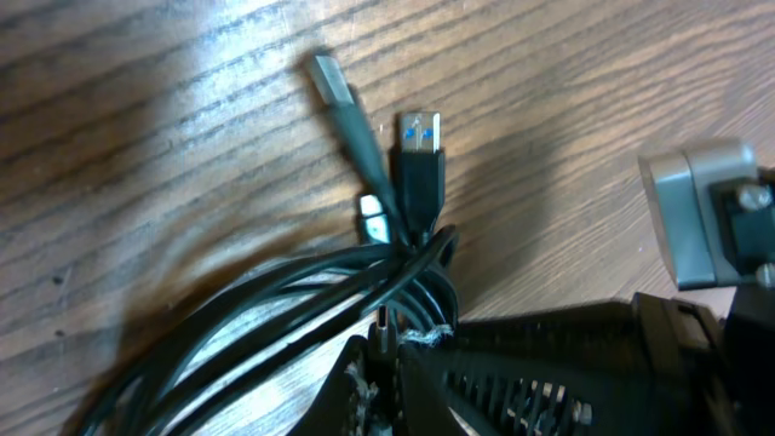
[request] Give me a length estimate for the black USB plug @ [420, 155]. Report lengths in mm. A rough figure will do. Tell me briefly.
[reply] Roughly 47mm at its longest.
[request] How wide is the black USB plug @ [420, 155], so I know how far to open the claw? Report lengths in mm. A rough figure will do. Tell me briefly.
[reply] 17mm wide.
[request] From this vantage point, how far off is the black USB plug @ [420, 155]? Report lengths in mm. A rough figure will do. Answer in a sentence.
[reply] I'd say 137mm.
